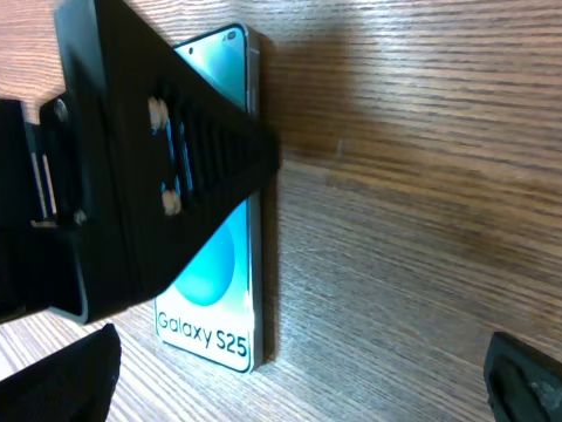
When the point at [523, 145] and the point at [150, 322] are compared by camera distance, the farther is the point at [150, 322].
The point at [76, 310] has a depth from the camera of 8.4 centimeters.
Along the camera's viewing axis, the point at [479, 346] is 11.2 centimeters out.
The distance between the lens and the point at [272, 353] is 16.3 centimeters.
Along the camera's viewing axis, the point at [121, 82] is 8.0 centimeters out.
